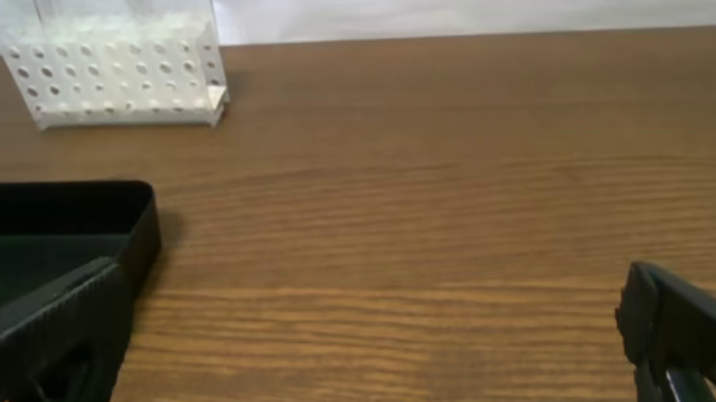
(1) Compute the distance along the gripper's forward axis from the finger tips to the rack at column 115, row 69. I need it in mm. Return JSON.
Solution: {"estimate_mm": 350}
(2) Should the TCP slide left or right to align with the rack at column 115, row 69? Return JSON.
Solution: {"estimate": "left"}
